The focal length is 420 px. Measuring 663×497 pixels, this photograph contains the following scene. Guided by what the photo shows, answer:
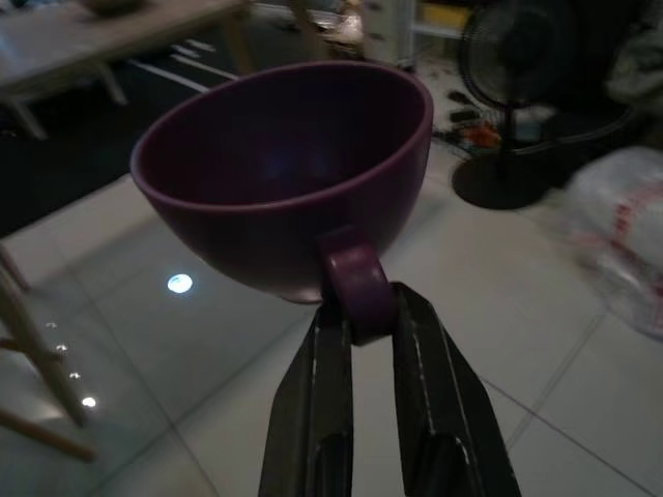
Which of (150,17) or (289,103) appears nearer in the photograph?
(289,103)

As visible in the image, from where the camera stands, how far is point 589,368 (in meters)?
0.89

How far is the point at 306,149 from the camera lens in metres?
0.18

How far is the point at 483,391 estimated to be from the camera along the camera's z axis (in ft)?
0.24

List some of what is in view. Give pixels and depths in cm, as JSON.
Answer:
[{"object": "purple cup", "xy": [280, 176], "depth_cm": 18.0}]

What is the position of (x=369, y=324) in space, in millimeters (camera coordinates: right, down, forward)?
(7, 16, 89)

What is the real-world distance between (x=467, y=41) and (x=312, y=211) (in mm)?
1176

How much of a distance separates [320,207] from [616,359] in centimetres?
103.1

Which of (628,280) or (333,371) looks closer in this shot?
(333,371)

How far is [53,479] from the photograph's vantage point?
0.86 m

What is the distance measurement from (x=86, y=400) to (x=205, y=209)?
1.10 metres

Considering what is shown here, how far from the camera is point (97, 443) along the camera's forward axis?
0.90 m

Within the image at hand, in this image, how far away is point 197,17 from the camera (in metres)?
0.75

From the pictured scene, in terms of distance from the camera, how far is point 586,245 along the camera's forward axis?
1.05m

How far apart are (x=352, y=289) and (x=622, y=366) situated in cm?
102.2

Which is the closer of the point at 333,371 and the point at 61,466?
the point at 333,371

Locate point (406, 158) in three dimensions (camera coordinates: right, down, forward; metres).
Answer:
(0.017, -0.022, 0.101)

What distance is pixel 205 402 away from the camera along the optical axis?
3.065 feet
